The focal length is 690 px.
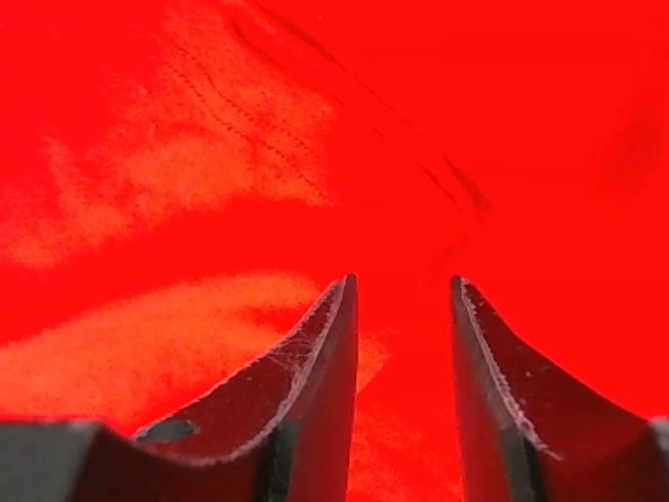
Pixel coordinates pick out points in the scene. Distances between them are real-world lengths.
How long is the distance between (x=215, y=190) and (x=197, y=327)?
0.04m

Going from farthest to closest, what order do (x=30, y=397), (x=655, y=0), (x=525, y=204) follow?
(x=30, y=397) → (x=525, y=204) → (x=655, y=0)

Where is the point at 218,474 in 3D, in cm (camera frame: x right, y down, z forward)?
(-0.7, 1.4, 4.6)

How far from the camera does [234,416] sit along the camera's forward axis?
8.2 centimetres

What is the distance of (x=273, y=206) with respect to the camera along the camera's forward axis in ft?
0.61

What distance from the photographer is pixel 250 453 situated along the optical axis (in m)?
0.06

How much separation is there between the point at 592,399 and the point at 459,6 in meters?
0.10

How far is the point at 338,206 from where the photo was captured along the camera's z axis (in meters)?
0.18

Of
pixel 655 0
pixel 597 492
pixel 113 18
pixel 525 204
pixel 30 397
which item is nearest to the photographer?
pixel 597 492

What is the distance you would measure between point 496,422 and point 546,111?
0.321 ft

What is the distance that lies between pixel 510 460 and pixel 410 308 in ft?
0.38

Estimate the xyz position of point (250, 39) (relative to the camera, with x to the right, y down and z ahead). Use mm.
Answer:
(-22, -55, 177)

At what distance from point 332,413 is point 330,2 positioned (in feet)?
0.35

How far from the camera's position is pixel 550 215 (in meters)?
0.16

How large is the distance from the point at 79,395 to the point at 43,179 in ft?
0.22

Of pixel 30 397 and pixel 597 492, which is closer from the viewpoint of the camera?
pixel 597 492

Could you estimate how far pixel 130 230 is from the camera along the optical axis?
0.674 feet

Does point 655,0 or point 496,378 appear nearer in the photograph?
point 496,378

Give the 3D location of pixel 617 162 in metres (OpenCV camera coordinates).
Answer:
(0.065, -0.020, 0.151)

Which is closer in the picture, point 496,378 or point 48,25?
point 496,378

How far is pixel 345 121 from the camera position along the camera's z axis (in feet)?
0.57

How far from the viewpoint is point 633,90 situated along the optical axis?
146 millimetres

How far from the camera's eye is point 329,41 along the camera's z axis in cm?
16.9
